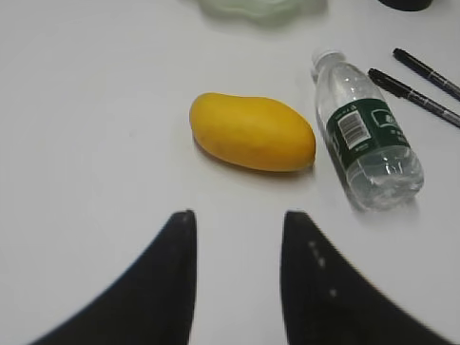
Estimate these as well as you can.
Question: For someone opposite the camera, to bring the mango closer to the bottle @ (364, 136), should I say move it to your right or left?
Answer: Left

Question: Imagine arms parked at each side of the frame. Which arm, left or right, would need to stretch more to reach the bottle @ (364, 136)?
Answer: Left

